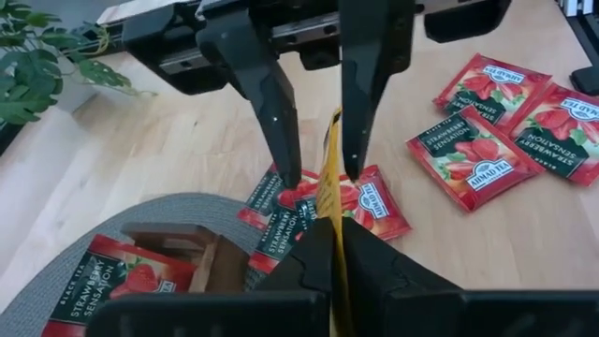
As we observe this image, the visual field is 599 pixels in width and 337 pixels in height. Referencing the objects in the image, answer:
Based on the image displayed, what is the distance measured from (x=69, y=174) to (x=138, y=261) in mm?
244

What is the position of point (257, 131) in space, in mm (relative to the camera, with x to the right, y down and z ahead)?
(-47, -42, 320)

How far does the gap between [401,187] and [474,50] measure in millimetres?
170

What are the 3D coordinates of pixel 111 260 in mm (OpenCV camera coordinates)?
(-130, 61, 205)

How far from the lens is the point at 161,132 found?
1.206ft

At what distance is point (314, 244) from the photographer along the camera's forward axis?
0.264ft

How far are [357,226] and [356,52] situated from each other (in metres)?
0.07

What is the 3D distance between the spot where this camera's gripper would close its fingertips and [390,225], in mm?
124

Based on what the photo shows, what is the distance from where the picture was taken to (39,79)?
363 mm

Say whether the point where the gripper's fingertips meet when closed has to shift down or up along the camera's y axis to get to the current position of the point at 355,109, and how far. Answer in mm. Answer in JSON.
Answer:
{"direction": "up", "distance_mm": 44}

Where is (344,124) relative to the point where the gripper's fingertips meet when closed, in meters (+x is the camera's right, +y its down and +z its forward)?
(0.007, -0.038, 0.011)

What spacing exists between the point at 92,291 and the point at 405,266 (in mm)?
210

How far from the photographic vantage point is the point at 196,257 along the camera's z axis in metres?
0.23

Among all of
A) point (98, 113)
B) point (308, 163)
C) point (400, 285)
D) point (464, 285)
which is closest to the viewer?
point (400, 285)

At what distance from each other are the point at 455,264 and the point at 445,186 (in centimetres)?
5.8

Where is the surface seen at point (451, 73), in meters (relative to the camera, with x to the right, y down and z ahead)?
(0.143, -0.094, 0.288)

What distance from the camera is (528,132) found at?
0.759ft

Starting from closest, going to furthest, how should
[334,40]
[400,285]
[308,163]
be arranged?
[400,285] → [334,40] → [308,163]

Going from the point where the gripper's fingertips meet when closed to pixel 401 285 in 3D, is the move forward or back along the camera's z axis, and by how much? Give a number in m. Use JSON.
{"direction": "back", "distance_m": 0.050}

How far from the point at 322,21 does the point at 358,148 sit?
7.2 centimetres

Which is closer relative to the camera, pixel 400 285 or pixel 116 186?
pixel 400 285

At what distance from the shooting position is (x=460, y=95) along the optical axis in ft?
0.88

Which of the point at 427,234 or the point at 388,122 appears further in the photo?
the point at 388,122

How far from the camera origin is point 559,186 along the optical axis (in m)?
0.21

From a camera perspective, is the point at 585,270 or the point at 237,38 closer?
the point at 237,38

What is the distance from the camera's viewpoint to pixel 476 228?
0.681 ft

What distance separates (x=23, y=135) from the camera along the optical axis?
46.0cm
